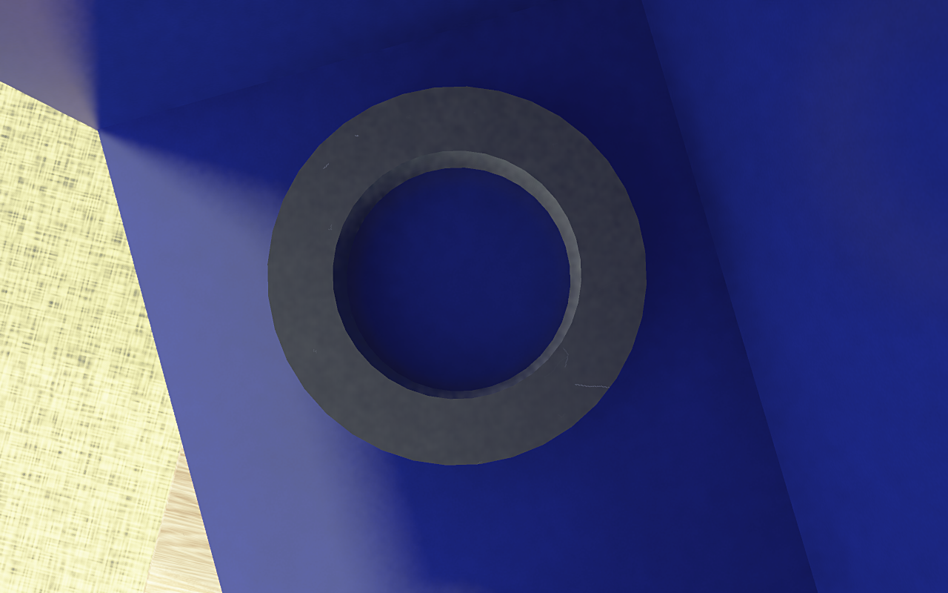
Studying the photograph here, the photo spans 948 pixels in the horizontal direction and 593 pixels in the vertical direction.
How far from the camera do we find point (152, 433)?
1.238 metres

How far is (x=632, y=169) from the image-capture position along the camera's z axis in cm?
24.1

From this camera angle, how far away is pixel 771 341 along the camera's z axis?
0.216 meters

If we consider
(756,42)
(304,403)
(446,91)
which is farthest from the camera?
(304,403)

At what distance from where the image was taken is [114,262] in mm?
1248

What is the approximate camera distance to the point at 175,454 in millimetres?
1236

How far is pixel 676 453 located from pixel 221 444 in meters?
0.153

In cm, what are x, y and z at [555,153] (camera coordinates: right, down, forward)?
(2.5, -4.4, 21.7)

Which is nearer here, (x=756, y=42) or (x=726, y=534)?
(x=756, y=42)

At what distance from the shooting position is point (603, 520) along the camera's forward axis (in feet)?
0.778

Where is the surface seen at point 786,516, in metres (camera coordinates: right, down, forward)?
(0.105, 0.074, 0.237)

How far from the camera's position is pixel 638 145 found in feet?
0.792

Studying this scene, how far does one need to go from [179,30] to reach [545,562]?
0.197 metres

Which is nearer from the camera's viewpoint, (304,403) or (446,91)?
(446,91)

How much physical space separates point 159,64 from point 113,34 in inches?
0.92

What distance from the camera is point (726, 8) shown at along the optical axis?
185 millimetres

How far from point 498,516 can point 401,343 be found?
66mm

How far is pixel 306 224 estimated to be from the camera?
21.6 cm

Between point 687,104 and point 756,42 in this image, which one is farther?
point 687,104

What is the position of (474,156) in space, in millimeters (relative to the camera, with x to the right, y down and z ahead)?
(0, -44, 222)

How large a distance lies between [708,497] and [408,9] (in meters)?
0.186

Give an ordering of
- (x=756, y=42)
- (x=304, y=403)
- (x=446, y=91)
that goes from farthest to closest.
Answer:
(x=304, y=403)
(x=446, y=91)
(x=756, y=42)

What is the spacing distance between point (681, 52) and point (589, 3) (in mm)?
41
